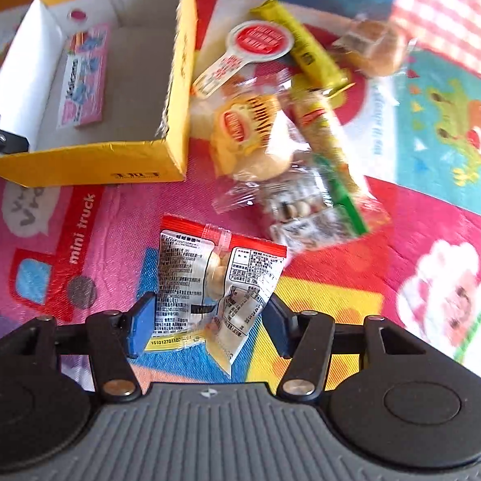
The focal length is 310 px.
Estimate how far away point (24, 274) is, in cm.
24.2
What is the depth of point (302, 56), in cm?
24.1
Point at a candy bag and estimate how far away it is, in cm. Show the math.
Location: (217, 278)
Edge pixels: (158, 283), (260, 311)
Size in pixels = sqrt((260 - 158)**2 + (311 - 283)**2) = 106 px
Actual size ~ 4.2 cm
Distance from the camera = focal length * actual size / size in pixels = 310 * 4.2 / 106 = 12.3 cm
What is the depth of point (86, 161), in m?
0.191
